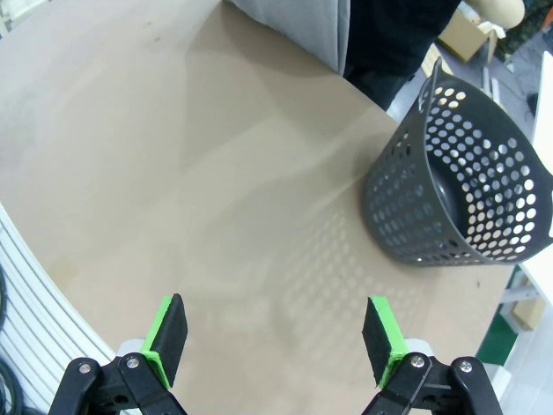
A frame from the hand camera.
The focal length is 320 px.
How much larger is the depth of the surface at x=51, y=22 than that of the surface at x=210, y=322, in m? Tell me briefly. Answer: Looks like 0.10m.
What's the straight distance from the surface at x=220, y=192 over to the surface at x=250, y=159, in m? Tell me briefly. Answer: Around 0.07m.
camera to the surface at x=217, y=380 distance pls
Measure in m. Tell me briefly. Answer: Looks like 0.38m.
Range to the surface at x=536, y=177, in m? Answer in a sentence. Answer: It's roughly 0.37m from the lens.
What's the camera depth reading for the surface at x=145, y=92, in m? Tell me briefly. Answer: Somewhere near 0.48m.
